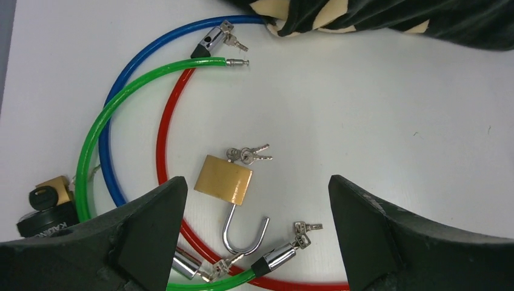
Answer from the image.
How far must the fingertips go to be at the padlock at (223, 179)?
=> 8.0 inches.
